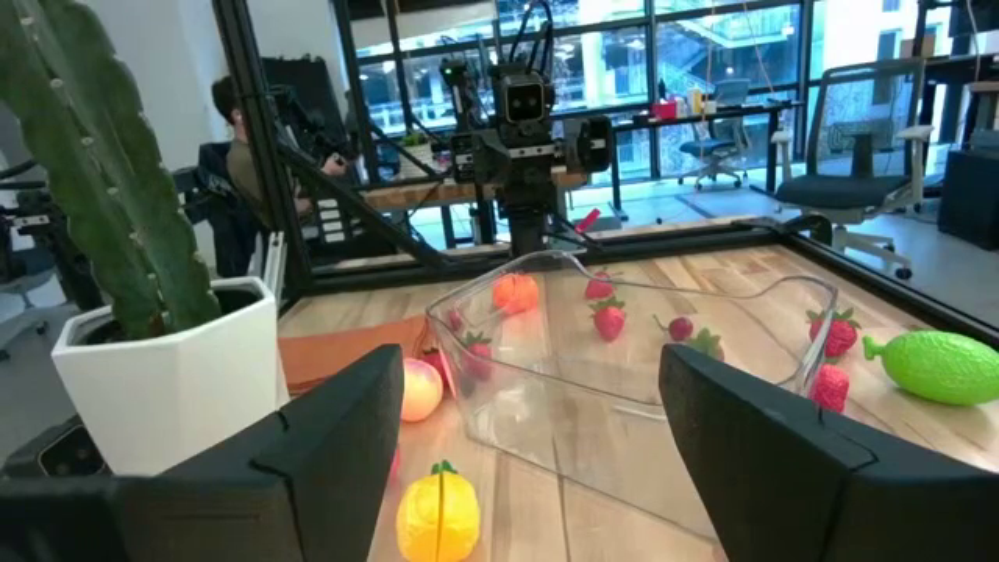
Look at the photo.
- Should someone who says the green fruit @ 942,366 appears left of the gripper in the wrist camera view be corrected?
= yes
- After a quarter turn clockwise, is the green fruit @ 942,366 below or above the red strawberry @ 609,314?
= below
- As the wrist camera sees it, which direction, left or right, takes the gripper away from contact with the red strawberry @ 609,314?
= left
